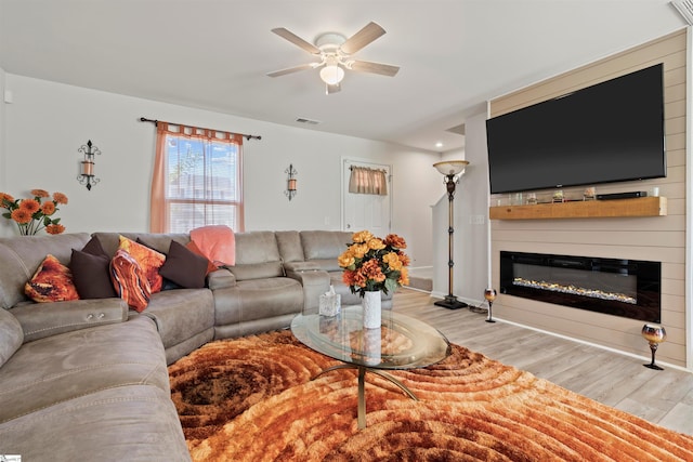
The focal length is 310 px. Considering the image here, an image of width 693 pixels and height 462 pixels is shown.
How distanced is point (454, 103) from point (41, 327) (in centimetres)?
426

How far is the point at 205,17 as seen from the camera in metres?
2.28

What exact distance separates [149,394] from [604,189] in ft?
11.8

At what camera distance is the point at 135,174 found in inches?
149

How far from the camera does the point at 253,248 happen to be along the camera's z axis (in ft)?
11.8

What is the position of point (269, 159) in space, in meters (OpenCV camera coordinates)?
(-1.18, -1.09, 4.73)

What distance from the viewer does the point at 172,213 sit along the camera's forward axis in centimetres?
399

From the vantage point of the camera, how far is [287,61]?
9.59ft

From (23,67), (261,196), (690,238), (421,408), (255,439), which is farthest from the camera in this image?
(261,196)

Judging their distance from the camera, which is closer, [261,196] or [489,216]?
[489,216]

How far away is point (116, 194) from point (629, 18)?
5.14 meters

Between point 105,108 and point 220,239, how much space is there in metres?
2.12

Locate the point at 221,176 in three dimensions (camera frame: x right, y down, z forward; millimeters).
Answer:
(-1738, -752, 4309)

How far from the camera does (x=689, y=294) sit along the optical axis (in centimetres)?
233

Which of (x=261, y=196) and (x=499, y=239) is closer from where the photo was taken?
(x=499, y=239)

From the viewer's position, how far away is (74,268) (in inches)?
78.7

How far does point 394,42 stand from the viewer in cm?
260

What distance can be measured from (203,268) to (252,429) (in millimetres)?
1658

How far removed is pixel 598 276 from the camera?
2.90 metres

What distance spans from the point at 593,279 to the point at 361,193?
358 cm

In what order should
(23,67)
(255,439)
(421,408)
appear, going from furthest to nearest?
(23,67) > (421,408) > (255,439)

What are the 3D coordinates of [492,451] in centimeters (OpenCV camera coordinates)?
(66, 101, 141)

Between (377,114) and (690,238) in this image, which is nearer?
(690,238)
